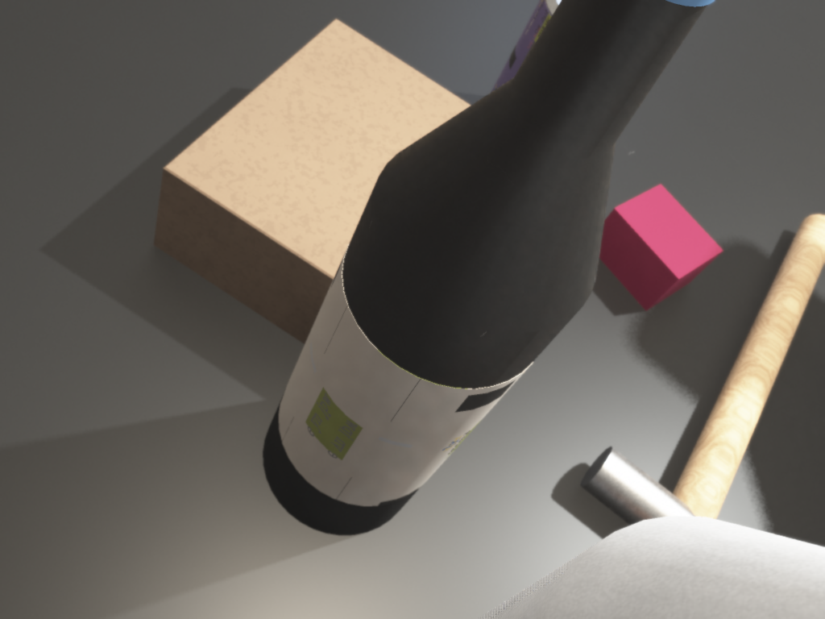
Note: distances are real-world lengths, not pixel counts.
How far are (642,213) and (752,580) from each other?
41.7 cm

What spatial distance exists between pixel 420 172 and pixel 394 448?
115 millimetres

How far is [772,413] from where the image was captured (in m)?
0.520

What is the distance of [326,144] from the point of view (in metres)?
0.433

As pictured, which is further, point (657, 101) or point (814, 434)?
point (657, 101)

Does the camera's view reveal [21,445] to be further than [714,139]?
No

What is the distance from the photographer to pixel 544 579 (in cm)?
17.2

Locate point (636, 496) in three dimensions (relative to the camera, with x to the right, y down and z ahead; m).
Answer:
(0.113, 0.094, 0.424)

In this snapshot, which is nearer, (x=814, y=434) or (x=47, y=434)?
(x=47, y=434)

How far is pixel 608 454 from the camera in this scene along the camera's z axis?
1.418ft

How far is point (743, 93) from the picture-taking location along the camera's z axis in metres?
0.709

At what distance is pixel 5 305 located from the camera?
1.300 feet

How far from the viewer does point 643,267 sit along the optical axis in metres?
0.520

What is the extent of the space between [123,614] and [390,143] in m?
0.261

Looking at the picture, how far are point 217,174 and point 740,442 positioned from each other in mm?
315

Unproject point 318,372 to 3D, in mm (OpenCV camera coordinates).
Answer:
(-34, 23, 308)

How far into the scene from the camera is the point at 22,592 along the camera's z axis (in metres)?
0.334
